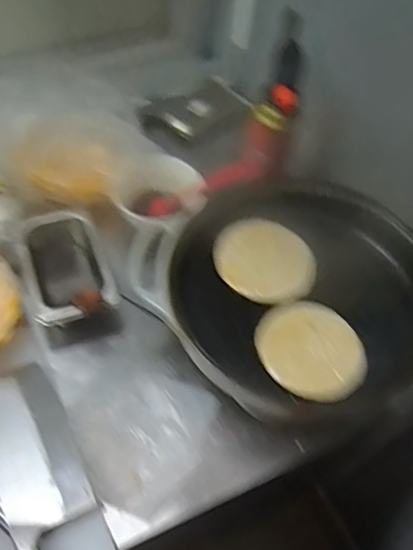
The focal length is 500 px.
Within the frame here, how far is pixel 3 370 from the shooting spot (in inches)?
23.65

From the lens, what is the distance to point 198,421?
1.961 feet

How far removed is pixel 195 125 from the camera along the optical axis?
952mm

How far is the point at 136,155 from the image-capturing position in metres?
0.725

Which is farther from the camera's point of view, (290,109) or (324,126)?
(324,126)

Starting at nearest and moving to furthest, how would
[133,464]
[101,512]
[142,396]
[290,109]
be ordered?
[101,512], [133,464], [142,396], [290,109]

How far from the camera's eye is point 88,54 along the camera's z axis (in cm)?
93.7

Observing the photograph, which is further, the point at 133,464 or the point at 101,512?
the point at 133,464

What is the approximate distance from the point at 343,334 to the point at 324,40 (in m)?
0.630

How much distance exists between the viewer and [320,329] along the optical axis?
62.2 centimetres

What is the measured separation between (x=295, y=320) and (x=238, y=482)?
0.690ft

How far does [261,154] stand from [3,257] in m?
0.378

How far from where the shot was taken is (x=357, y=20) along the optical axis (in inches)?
38.77

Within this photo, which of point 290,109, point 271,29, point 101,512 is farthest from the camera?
point 271,29

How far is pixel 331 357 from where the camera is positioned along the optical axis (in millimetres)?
597

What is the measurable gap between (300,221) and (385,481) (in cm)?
70.8

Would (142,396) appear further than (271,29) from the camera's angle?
No

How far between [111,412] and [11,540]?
178 mm

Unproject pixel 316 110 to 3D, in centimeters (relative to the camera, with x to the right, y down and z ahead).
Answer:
(21.5, -31.7, 104.6)

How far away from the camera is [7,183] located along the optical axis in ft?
2.265

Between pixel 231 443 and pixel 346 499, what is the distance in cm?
67.5

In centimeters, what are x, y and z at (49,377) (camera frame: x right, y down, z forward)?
(-19.6, 12.9, 60.8)

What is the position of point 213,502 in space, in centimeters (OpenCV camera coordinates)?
(0.8, 26.8, 56.3)
